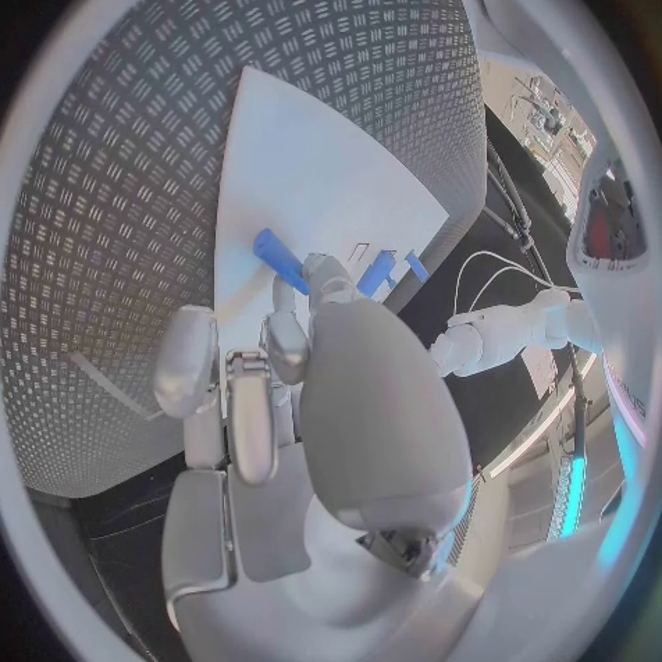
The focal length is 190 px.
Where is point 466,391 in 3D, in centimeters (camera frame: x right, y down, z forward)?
(82.0, 29.3, 94.7)

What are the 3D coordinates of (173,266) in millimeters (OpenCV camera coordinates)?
(-90, -30, 83)

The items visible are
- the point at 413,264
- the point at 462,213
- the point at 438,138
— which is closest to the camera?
the point at 438,138

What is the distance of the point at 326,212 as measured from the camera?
0.410 ft

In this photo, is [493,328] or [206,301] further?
[493,328]

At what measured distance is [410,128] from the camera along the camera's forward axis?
0.356ft

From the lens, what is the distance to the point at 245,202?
85mm

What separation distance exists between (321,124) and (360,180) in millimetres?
52

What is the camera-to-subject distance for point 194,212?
73 millimetres

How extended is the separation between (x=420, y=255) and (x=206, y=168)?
39.4 centimetres

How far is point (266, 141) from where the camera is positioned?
6.8 centimetres

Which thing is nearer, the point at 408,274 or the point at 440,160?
the point at 440,160

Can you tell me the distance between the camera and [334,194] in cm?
11.7

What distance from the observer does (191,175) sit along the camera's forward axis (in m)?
0.06

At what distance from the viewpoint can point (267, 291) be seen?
0.486ft

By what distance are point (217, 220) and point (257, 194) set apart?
2.5 centimetres

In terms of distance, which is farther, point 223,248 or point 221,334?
point 221,334

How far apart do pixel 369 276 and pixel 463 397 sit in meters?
1.13

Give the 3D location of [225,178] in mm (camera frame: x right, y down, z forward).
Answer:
(-50, -58, 70)

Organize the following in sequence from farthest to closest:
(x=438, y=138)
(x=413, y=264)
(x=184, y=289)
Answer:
(x=413, y=264), (x=438, y=138), (x=184, y=289)

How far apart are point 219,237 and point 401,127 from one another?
0.14m

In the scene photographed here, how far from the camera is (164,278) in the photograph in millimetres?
83

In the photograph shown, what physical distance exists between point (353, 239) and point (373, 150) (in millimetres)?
71
